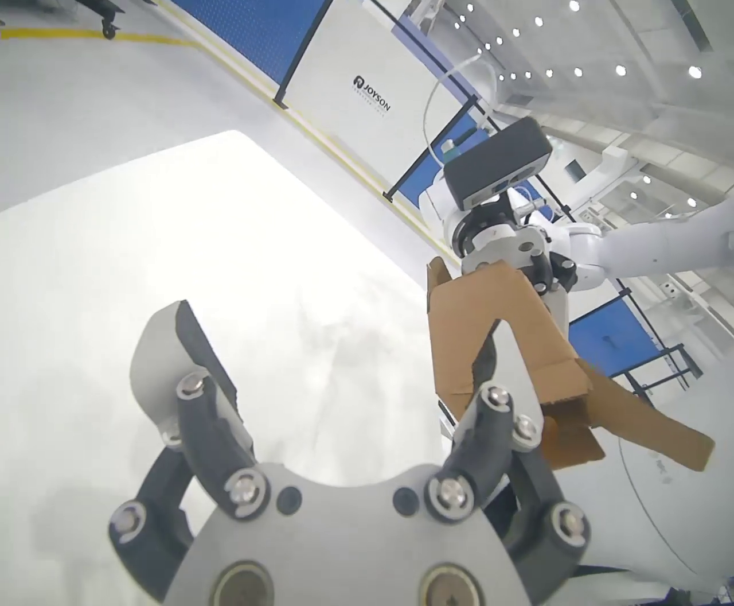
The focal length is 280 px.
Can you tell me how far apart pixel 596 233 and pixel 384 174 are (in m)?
2.795

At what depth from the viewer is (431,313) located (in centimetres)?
22.8

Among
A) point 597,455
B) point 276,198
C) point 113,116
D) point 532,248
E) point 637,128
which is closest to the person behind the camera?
point 597,455

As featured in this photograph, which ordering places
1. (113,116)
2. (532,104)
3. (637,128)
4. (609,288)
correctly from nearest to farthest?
(113,116) → (609,288) → (637,128) → (532,104)

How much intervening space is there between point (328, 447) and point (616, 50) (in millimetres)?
6259

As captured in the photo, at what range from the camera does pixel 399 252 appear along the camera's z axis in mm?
2436

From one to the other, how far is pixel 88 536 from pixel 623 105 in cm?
691.3

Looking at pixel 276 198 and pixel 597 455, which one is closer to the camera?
pixel 597 455

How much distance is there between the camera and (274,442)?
0.267 metres

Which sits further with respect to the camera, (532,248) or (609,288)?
(609,288)

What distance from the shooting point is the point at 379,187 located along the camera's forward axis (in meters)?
3.019

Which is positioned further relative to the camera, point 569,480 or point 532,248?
point 569,480

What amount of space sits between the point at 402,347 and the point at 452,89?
2836mm

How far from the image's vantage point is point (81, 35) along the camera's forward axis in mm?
1370

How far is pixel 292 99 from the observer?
8.695ft

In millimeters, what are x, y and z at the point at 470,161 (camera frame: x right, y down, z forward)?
(85, -103, 190)

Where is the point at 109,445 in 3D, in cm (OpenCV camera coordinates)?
(-17.6, 10.0, 18.8)

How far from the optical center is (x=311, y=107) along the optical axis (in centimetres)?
266.0

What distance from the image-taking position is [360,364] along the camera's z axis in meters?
0.418

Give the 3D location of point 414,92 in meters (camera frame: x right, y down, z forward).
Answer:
(0.580, -1.946, 2.400)

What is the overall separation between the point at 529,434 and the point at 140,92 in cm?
222.6

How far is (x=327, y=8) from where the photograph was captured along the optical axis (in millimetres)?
2127

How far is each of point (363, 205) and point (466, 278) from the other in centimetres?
244.9
